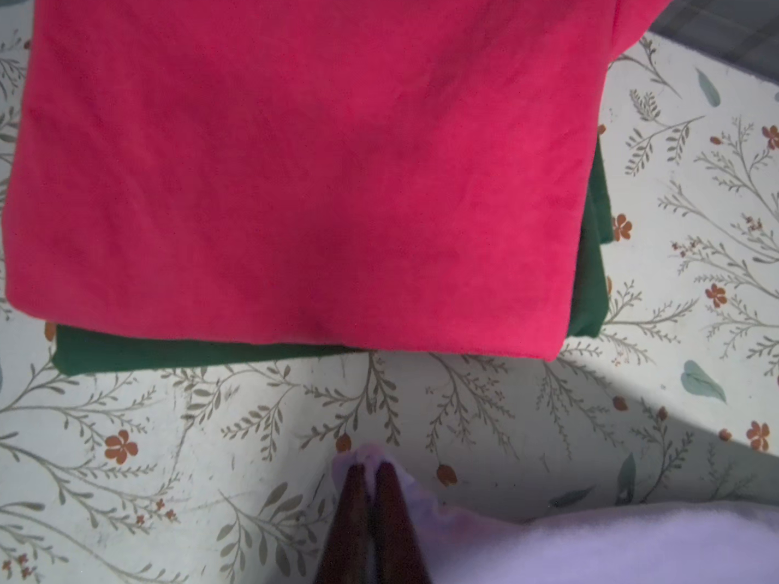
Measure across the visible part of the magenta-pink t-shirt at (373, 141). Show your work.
True size ≈ 21.5 cm
Endpoints: (21, 123), (592, 153)
Size in the image = √((592 - 21)² + (153 - 123)²) = 572 px
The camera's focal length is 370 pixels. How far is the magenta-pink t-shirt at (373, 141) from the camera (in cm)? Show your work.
Distance from the camera = focal length × true size / size in the image = 370 × 21.5 / 572 = 13.9 cm
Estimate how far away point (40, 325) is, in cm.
18.1
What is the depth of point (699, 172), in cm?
24.8
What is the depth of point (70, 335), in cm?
14.4
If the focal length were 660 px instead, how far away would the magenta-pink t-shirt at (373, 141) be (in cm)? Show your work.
Distance from the camera = focal length × true size / size in the image = 660 × 21.5 / 572 = 24.8 cm
